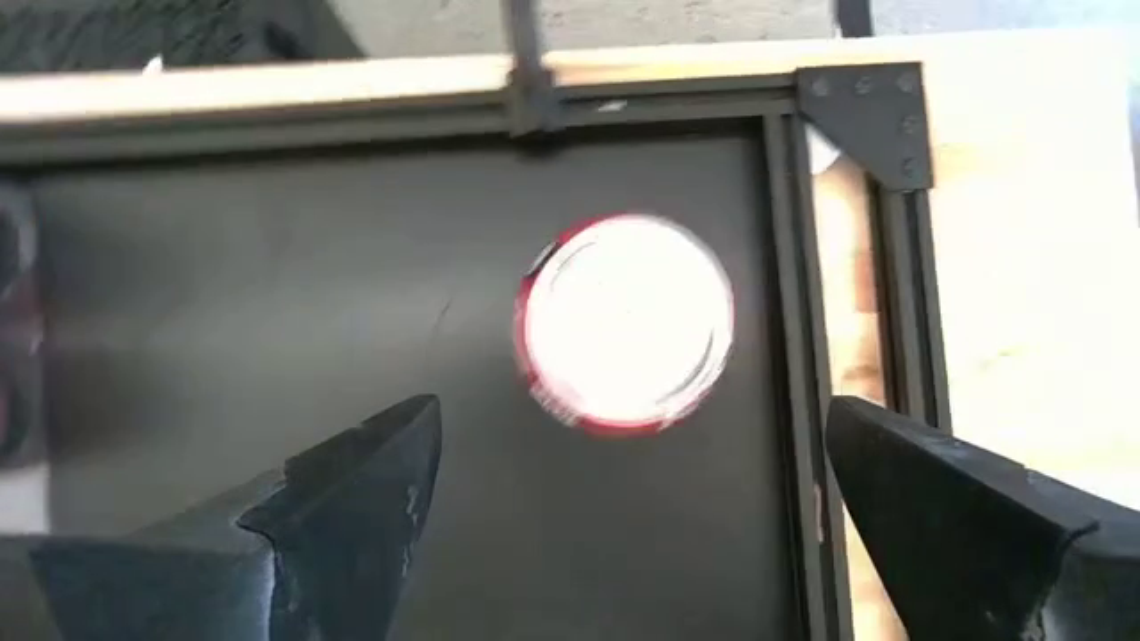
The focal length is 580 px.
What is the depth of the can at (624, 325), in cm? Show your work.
True size ≈ 6.1 cm
Endpoints: (624, 214), (624, 431)
Apparent size = 431 − 214 = 217 px
Depth = focal length × true size ÷ apparent size = 580 × 6.1 ÷ 217 = 16.3 cm
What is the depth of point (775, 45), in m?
0.287
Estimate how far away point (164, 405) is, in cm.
27.5
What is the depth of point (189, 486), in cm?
27.3
